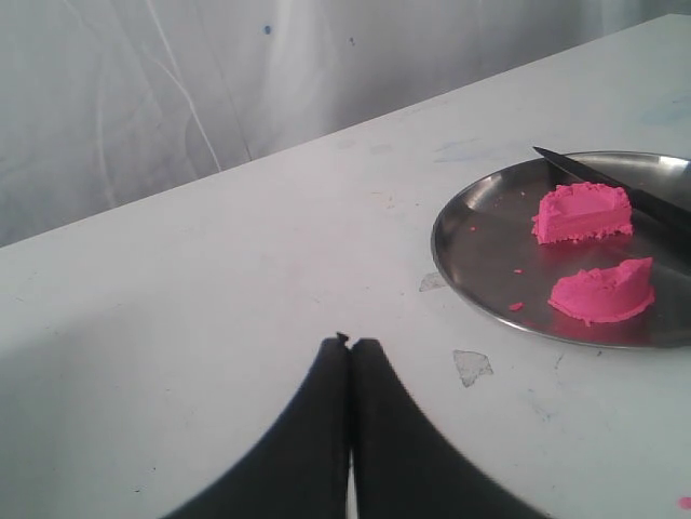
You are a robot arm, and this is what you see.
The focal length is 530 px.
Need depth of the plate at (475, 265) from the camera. Roughly 17.0 inches.
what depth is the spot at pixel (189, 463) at The camera is 12.6 inches from the spot at pixel (189, 463).
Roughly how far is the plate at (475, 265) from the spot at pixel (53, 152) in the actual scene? roughly 22.1 inches
